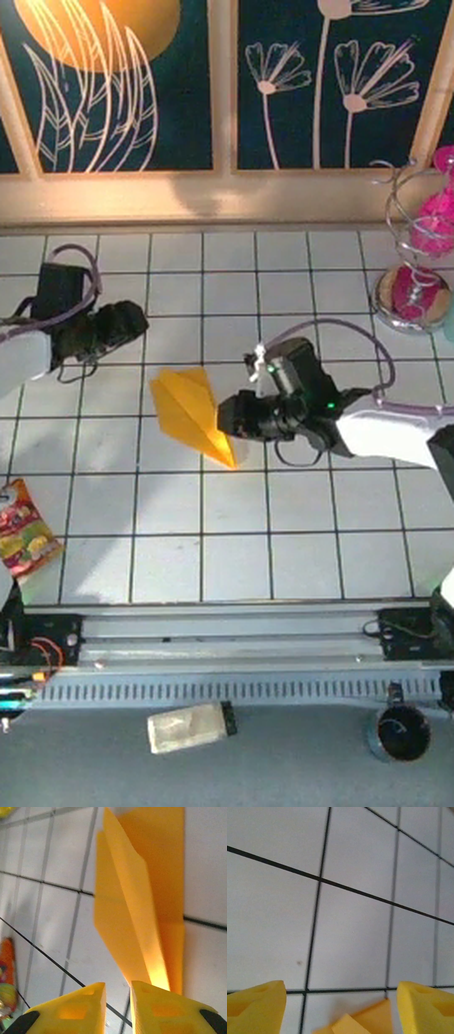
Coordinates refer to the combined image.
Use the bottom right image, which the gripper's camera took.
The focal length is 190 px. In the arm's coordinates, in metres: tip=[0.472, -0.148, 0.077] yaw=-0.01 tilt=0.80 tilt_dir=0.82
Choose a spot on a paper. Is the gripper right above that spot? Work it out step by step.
Paper: at (369, 1020)
Where the gripper would land: (289, 970)
Gap right in the picture: about 0.088 m
Gap up in the picture: about -0.059 m
Picture right, in the arm's axes = (cos(yaw), sin(yaw)) = (cos(-0.01), sin(-0.01)) = (1.000, -0.010)
Picture up, in the arm's axes = (-sin(yaw), cos(yaw)) = (0.010, 1.000)
Move = gap right * picture right + gap up * picture up = 0.088 * (1.000, -0.010) + (-0.059) * (0.010, 1.000) = (0.087, -0.060) m
New position = tip + move = (0.472, -0.148) + (0.087, -0.060) = (0.559, -0.208) m
Distance to move = sqrt(0.087^2 + (-0.060)^2) = 0.106 m
Lined up (within 0.02 m)? 0.106 >= 0.02, so no
